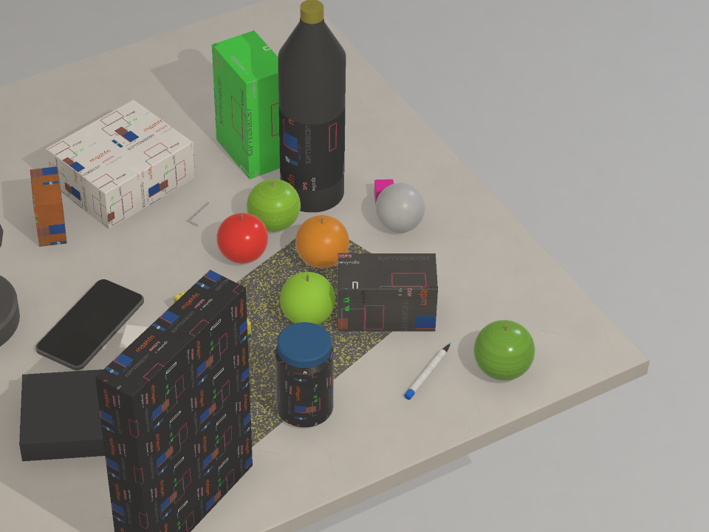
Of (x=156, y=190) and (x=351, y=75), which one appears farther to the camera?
(x=351, y=75)

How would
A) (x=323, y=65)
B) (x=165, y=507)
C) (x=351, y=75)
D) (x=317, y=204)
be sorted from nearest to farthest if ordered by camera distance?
(x=165, y=507), (x=323, y=65), (x=317, y=204), (x=351, y=75)

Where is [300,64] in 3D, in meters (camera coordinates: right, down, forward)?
(-0.068, -0.256, 2.310)

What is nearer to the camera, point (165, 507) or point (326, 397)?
point (165, 507)

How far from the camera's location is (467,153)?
3.626 m

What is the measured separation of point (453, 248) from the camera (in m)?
2.426

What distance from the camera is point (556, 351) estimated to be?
2.293m

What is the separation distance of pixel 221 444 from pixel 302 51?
543 mm

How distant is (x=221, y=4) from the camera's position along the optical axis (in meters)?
3.977

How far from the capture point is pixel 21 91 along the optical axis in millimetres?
2654

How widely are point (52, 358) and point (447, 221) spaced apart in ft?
1.866

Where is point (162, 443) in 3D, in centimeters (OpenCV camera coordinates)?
(-20.4, 18.9, 192.7)

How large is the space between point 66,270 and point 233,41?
0.388m

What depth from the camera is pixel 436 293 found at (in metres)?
2.266

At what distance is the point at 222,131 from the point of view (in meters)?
2.547

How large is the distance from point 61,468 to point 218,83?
2.041 ft

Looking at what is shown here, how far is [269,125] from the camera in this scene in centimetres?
247.3
